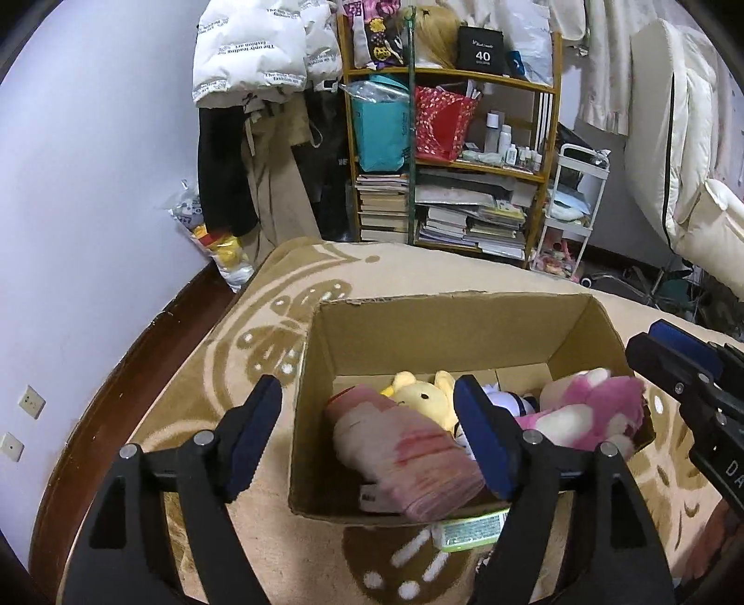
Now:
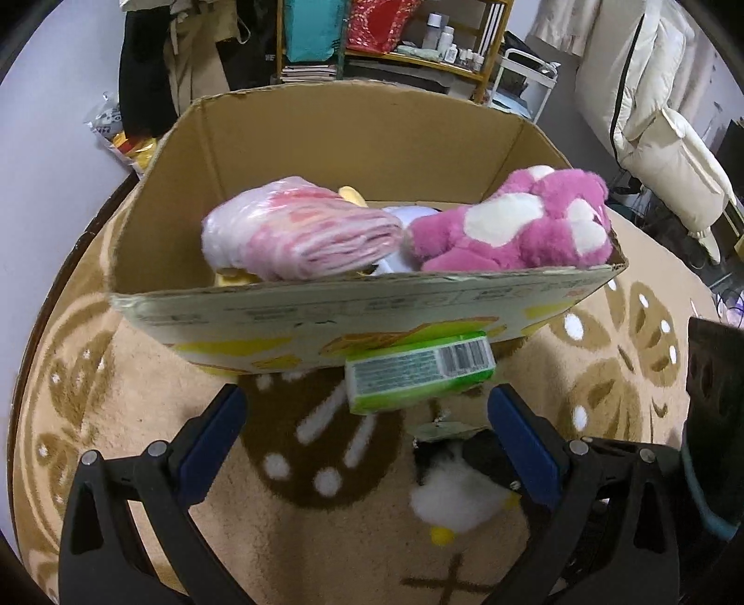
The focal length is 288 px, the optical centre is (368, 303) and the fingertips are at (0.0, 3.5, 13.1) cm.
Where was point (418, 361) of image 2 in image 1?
[487, 523]
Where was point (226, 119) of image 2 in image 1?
[341, 320]
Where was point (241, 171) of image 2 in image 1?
[351, 357]
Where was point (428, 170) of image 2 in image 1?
[507, 349]
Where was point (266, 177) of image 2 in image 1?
[372, 361]
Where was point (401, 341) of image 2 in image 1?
[477, 514]
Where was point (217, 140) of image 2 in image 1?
[332, 334]
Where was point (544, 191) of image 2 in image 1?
[595, 404]
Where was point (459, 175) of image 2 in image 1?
[532, 347]
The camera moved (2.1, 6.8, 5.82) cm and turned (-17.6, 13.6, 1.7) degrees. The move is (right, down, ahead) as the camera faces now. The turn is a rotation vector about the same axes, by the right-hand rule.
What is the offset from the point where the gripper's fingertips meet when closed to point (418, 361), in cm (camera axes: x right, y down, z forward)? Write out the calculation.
Match in image 1: (487, 523)
Lens distortion: too large to triangulate
Estimated depth ≈ 13.4 cm
Right of the camera = (x - centre x) · depth / focal length = (418 - 368) · 13.4 / 288 = 2.3 cm
Down from the camera = (y - centre y) · depth / focal length = (361 - 303) · 13.4 / 288 = 2.7 cm
Offset = (right, down, depth) - fingertips = (2.3, 2.7, 13.4) - (0.0, 3.5, 13.1) = (2.3, -0.8, 0.3) cm
Between the fingers? maybe
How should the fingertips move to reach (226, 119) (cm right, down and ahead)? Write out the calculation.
Match in image 1: (341, 320)
Lens distortion: too large to triangulate
Estimated depth ≈ 14.1 cm
Right of the camera ≈ -9.1 cm
Down from the camera ≈ -11.9 cm
Offset = (right, down, depth) - fingertips = (-9.1, -11.9, 14.1) - (0.0, 3.5, 13.1) = (-9.1, -15.4, 1.0) cm
Between the fingers? no
